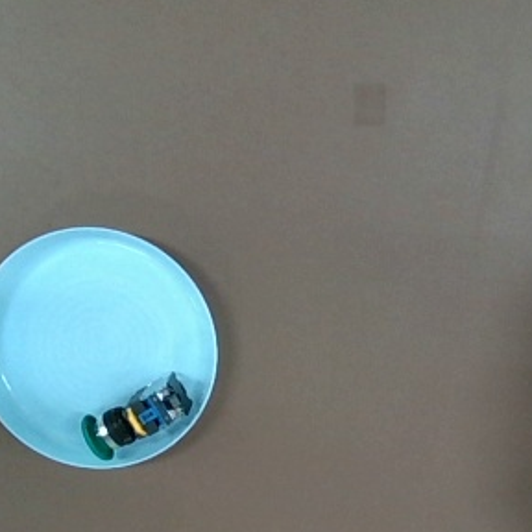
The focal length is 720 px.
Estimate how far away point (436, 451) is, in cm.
56.7
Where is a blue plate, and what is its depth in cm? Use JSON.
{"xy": [89, 314], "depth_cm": 54.2}
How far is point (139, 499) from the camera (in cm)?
57.4
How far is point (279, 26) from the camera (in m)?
0.51
